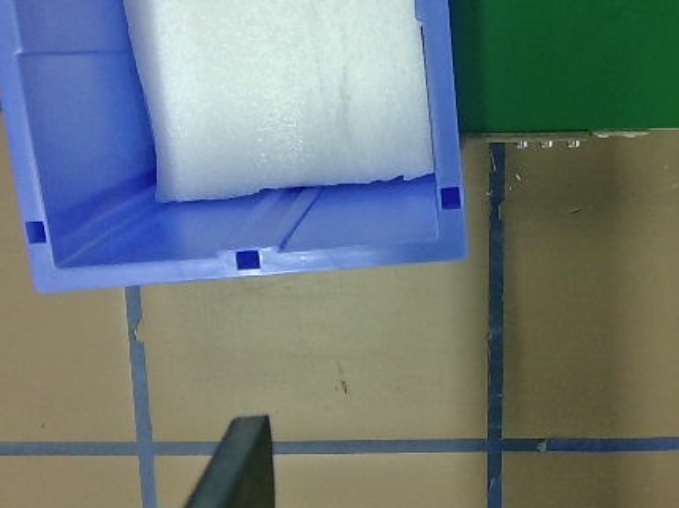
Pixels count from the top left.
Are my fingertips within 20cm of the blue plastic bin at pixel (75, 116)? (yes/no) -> no
